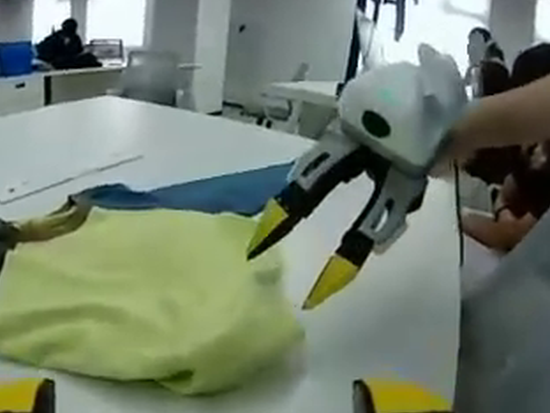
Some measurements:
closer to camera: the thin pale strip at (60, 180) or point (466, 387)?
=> Point (466, 387) is in front.
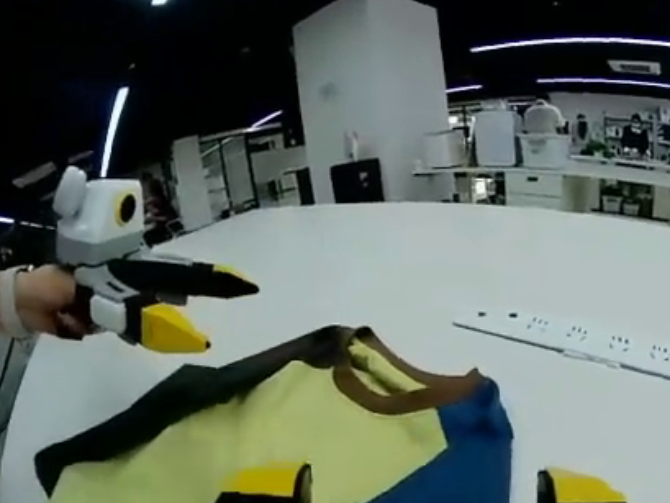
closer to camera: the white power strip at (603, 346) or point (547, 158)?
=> The white power strip at (603, 346) is in front.
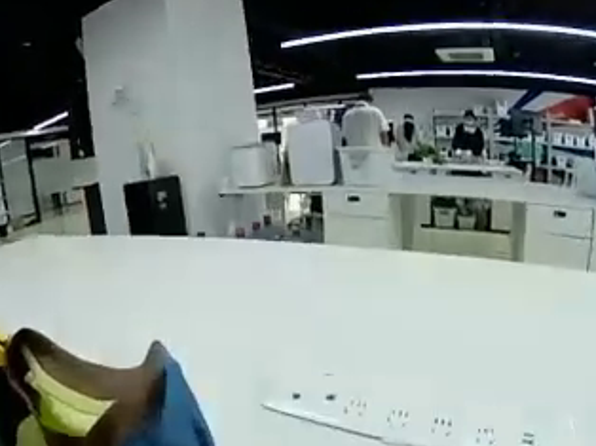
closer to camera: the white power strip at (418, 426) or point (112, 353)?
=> The white power strip at (418, 426) is in front.
